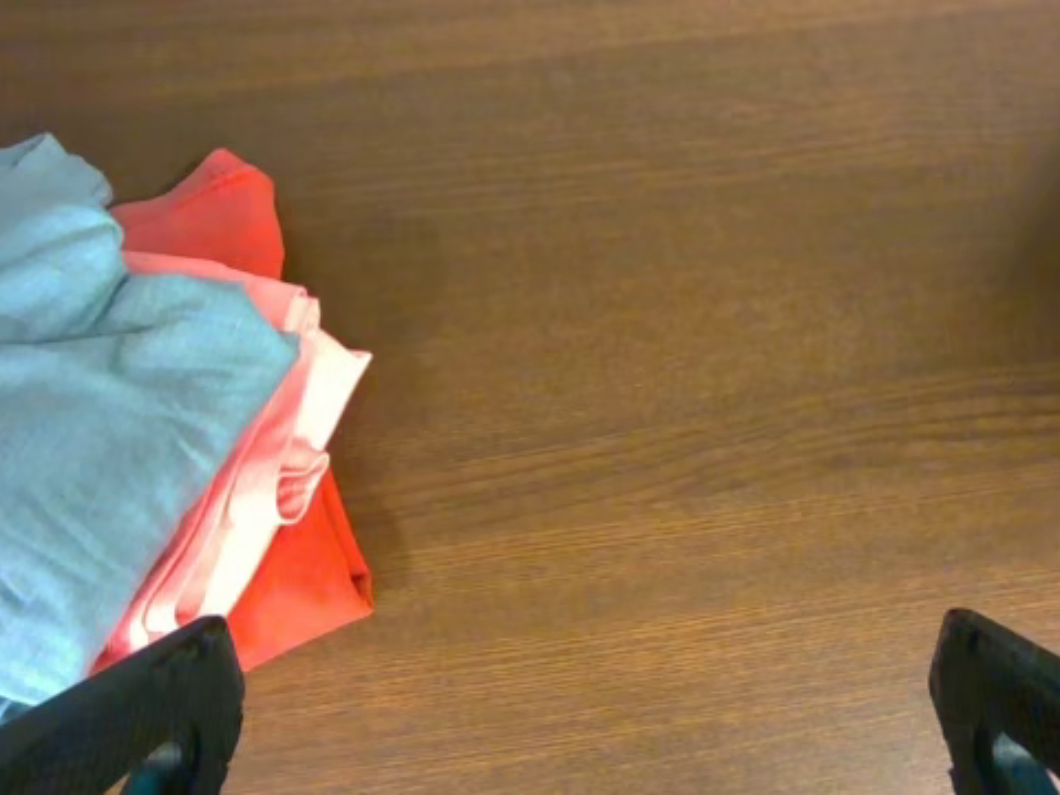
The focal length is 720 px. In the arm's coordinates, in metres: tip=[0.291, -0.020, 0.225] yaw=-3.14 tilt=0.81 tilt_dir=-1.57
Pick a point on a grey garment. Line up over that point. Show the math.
Grey garment: pixel (82, 376)
Where the gripper would land: (587, 661)
Gap right in the picture: about -0.170 m
Gap up in the picture: about 0.086 m
Picture right, in the arm's axes = (cos(yaw), sin(yaw)) = (cos(-3.14), sin(-3.14)) = (-1.000, -0.002)
Picture up, in the arm's axes = (-sin(yaw), cos(yaw)) = (0.002, -1.000)
Move = gap right * picture right + gap up * picture up = -0.170 * (-1.000, -0.002) + 0.086 * (0.002, -1.000) = (0.170, -0.086) m
New position = tip + move = (0.291, -0.020) + (0.170, -0.086) = (0.461, -0.106) m
Distance to move = sqrt(0.170^2 + (-0.086)^2) = 0.191 m
Lined up already (within 0.02 m)? 0.191 >= 0.02, so no
